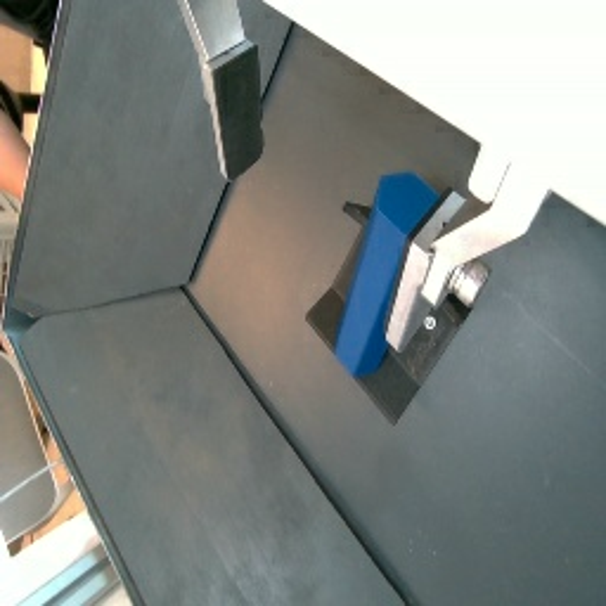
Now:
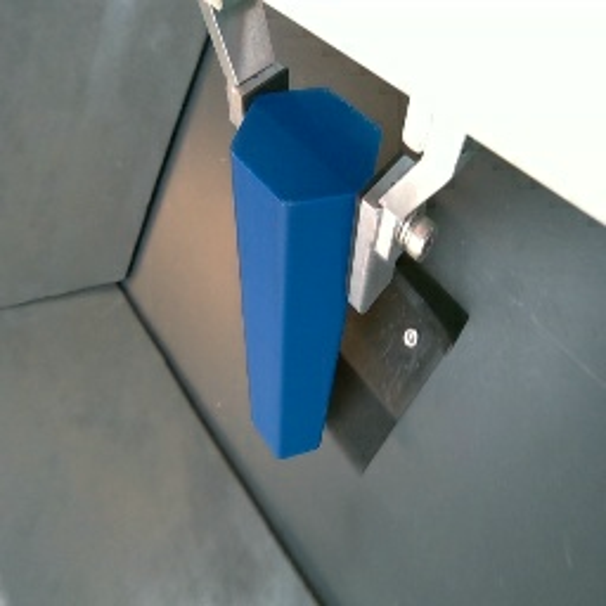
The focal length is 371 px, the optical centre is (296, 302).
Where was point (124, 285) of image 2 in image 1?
[186, 288]
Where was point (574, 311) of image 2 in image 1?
[547, 300]
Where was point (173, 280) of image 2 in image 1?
[232, 283]
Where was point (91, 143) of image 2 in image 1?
[169, 174]
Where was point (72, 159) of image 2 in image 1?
[153, 187]
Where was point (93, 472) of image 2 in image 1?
[171, 438]
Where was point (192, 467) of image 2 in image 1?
[251, 433]
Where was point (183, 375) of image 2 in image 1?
[239, 360]
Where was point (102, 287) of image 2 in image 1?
[168, 290]
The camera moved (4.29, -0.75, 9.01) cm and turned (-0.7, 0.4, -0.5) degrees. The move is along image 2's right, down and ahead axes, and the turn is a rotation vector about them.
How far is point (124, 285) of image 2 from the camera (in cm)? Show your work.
Same point in image 1: (186, 288)
Lens distortion: small
Corrected for the turn = (186, 288) rotated by (0.7, -0.4, 0.5) degrees = (183, 282)
Parallax in x = 183 - 124 = 59 px
Pixels from centre = 183 - 296 = -113 px
Depth = (focal length × move right - pixels from centre × move ahead) / parallax = (371 × 4.29 - (-113) × 9.01) / 59 = (1591.59 - (-1018.13)) / 59 = 2609.72 / 59 = 44.2 cm
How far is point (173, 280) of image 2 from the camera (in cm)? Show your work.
Same point in image 1: (232, 283)
Lens distortion: small
Corrected for the turn = (232, 283) rotated by (0.7, -0.4, 0.5) degrees = (229, 278)
Parallax in x = 229 - 173 = 56 px
Pixels from centre = 229 - 296 = -67 px
Depth = (focal length × move right - pixels from centre × move ahead) / parallax = (371 × 4.29 - (-67) × 9.01) / 56 = (1591.59 - (-603.67)) / 56 = 2195.26 / 56 = 39.2 cm
